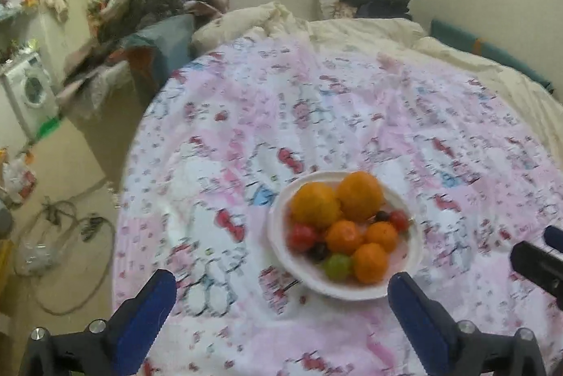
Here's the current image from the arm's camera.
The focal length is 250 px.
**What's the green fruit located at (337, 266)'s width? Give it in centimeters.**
The breadth of the green fruit located at (337, 266) is about 3.2 cm.

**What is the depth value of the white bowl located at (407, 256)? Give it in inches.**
The distance from the camera to the white bowl located at (407, 256) is 10.7 in.

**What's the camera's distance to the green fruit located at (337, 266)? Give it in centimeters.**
The distance from the camera to the green fruit located at (337, 266) is 25.9 cm.

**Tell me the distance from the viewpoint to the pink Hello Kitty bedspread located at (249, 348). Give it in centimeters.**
The pink Hello Kitty bedspread located at (249, 348) lies at roughly 20.8 cm from the camera.

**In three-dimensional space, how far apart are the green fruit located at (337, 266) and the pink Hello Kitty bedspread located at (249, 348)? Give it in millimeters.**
The distance of the green fruit located at (337, 266) from the pink Hello Kitty bedspread located at (249, 348) is about 125 mm.

